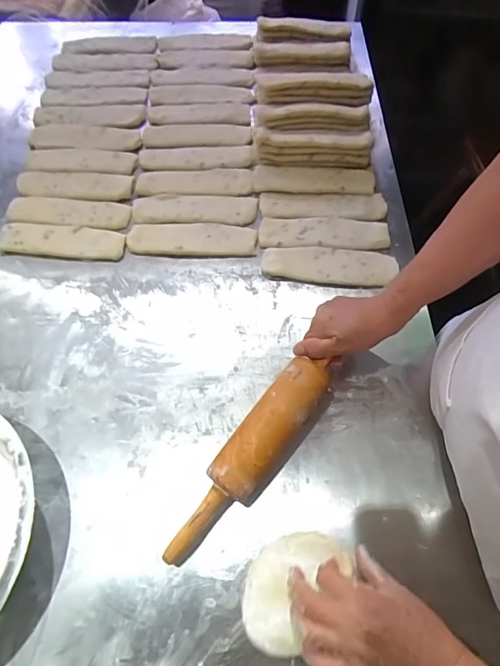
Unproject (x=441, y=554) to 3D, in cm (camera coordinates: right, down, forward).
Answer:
(22.7, 26.1, 51.0)

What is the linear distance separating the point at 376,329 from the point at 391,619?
27.5cm

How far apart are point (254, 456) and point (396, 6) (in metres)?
1.129

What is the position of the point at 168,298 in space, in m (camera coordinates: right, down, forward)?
(-0.119, -0.050, 0.634)

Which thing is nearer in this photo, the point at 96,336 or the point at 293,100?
the point at 96,336

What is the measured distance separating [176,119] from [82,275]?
37.1cm

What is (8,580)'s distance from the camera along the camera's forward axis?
0.396 metres

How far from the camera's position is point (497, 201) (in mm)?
373

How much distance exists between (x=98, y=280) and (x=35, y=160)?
0.296 meters

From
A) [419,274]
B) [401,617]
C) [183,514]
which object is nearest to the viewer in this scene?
[401,617]

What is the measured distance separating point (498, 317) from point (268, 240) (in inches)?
14.66

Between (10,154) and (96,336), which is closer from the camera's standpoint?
(96,336)

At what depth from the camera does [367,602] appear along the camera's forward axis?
1.292ft

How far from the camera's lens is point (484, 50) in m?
1.183

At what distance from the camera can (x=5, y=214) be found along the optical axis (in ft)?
2.309

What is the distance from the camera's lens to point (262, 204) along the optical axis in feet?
2.317

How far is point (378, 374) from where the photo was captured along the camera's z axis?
1.875 feet

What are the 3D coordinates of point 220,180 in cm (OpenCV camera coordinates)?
(-5.1, -26.4, 73.7)

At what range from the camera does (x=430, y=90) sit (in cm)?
124.9

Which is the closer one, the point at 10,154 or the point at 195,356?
the point at 195,356

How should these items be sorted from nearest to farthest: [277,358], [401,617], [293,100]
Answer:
[401,617], [277,358], [293,100]

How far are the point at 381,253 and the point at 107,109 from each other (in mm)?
585

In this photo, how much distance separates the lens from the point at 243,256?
2.167 feet
